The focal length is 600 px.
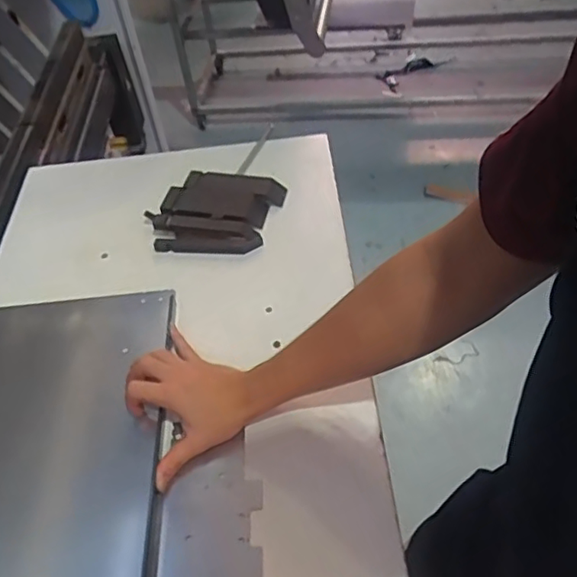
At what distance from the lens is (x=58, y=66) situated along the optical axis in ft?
4.043

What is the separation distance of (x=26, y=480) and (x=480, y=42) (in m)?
2.491

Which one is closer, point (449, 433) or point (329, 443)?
point (329, 443)

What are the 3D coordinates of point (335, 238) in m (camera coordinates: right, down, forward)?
(0.064, -0.068, 0.815)

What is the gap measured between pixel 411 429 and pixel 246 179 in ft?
3.276

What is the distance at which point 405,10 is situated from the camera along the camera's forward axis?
7.344 feet

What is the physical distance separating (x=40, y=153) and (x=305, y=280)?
2.148ft

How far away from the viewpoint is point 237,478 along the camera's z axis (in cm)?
60.9

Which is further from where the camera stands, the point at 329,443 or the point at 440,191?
the point at 440,191

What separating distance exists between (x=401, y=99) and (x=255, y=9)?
2.294ft

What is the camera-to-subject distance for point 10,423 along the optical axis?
107.2 cm

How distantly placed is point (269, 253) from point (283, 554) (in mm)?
392

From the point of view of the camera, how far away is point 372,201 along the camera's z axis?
2.227m

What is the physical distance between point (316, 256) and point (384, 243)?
4.440 feet

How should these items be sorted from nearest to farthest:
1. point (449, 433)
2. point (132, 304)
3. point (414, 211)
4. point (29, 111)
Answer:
point (132, 304)
point (29, 111)
point (449, 433)
point (414, 211)

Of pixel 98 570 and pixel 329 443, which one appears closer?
pixel 329 443

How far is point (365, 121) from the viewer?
243.4 cm

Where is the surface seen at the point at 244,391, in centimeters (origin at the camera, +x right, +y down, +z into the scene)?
(-4.5, 10.6, 61.3)

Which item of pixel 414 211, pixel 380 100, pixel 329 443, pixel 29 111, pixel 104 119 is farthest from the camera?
pixel 380 100

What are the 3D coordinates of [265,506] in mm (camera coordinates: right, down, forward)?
(-22, 213, 587)

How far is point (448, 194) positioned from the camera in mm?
2186

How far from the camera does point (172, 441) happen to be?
2.131ft

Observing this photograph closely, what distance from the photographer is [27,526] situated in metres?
1.084
